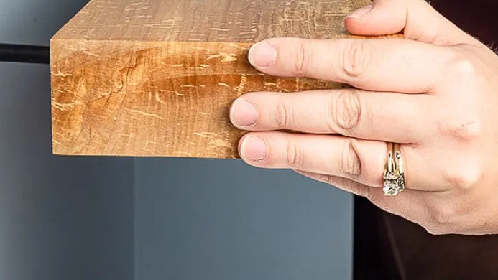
> Whats the length of the gold ring @ [394, 171]
(Unit: centimetres) Reply in plain English.
I'd guess 2.0 cm.
> How far is the gold ring @ [394, 171] from me, looking through this camera? (Unit: centimetres) Reply in plain English.
Around 51.8 cm.
